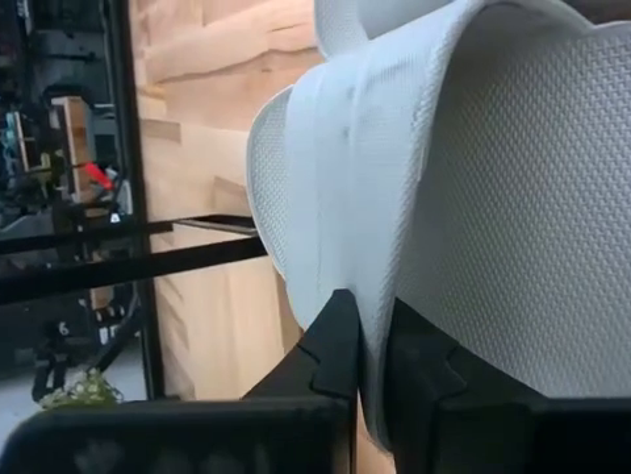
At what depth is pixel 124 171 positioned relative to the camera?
26.39 inches

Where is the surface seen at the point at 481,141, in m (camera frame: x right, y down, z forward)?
(0.046, -0.026, 0.116)

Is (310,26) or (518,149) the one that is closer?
(518,149)

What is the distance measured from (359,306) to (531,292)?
0.182ft

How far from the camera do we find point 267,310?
246mm

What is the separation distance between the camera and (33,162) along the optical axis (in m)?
1.872

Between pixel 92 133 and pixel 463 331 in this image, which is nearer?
pixel 463 331

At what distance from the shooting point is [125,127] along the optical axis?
0.646 meters

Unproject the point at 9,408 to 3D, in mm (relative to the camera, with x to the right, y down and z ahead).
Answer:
(-2455, 1381, 3518)

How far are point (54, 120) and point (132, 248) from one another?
1325 mm

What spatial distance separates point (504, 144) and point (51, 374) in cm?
196.6

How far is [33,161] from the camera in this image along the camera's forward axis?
1877 millimetres

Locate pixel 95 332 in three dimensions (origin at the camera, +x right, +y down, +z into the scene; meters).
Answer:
(-0.908, 0.393, 1.797)

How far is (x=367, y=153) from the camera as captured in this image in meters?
0.096

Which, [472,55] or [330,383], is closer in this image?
[330,383]

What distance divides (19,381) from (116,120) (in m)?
3.894

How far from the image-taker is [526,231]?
115 millimetres

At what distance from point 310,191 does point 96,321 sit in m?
1.918

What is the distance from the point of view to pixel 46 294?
17.2 centimetres

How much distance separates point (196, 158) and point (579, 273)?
0.402 m

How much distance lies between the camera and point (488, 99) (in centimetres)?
11.2

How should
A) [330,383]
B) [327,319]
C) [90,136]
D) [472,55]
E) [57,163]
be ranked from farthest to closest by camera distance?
1. [57,163]
2. [90,136]
3. [472,55]
4. [327,319]
5. [330,383]

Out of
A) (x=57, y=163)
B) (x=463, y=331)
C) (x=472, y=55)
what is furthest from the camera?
(x=57, y=163)
